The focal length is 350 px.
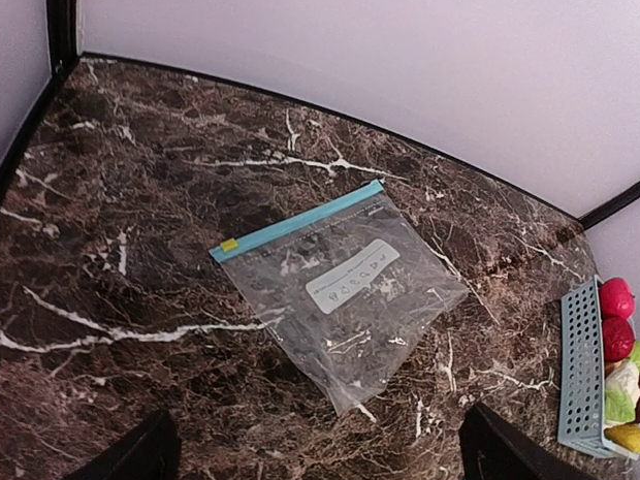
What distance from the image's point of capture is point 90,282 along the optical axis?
0.804 ft

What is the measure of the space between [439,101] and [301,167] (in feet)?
0.83

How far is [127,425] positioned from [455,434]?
322 millimetres

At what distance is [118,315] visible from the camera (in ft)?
0.80

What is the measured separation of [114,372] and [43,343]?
6.3 centimetres

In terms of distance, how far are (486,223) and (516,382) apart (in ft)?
0.82

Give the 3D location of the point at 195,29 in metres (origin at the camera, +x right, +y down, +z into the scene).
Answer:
(-0.151, -0.259, 0.364)

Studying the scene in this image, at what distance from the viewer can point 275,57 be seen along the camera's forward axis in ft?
1.36

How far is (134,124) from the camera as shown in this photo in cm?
32.6

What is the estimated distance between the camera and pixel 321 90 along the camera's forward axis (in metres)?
0.47

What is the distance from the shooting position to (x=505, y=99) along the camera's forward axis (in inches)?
18.79

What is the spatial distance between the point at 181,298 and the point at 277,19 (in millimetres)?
332

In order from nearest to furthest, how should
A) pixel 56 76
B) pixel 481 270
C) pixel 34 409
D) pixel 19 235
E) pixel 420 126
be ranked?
pixel 34 409, pixel 19 235, pixel 56 76, pixel 481 270, pixel 420 126

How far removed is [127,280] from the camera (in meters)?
0.26

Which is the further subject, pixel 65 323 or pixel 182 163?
pixel 182 163

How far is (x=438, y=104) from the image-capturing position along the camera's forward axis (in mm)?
491

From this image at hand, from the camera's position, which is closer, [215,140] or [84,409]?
[84,409]

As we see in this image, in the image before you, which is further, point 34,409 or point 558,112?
point 558,112

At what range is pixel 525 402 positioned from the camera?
0.40m

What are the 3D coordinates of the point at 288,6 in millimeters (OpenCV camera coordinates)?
(-35, -272, 352)

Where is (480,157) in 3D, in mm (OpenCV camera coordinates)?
(297, -152, 598)

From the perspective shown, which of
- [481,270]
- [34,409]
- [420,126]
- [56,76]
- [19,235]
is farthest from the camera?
[420,126]

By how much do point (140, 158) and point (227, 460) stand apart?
0.29m
